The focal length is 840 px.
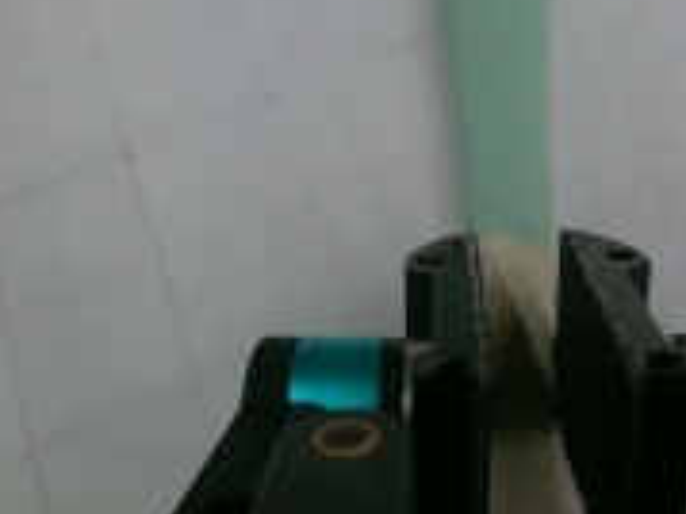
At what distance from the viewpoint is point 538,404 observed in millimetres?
97

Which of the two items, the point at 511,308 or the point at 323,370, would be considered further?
the point at 511,308

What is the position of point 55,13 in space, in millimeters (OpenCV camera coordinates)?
(-48, -41, 147)

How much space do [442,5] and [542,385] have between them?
0.222 ft

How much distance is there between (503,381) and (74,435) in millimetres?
59

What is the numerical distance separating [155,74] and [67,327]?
0.142 feet

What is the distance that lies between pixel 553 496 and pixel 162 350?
0.06 m

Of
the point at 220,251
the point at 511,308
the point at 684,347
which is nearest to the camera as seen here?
the point at 684,347

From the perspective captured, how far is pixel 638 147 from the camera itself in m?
0.12

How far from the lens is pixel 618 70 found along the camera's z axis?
0.12 meters

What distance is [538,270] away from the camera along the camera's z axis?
10.5 centimetres

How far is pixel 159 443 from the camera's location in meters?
0.12

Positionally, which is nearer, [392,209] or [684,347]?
[684,347]

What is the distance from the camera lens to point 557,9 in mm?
131

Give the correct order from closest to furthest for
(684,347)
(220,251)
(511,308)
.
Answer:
1. (684,347)
2. (511,308)
3. (220,251)

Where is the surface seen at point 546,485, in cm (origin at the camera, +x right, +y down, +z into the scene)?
(2.4, 2.6, 9.4)

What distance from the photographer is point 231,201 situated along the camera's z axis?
5.01 inches

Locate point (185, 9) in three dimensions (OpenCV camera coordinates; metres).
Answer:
(-0.026, -0.041, 0.143)

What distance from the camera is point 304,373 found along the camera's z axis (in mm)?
75

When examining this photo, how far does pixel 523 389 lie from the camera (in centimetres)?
9.8

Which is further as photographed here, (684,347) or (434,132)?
(434,132)

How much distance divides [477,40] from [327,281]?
0.05 metres
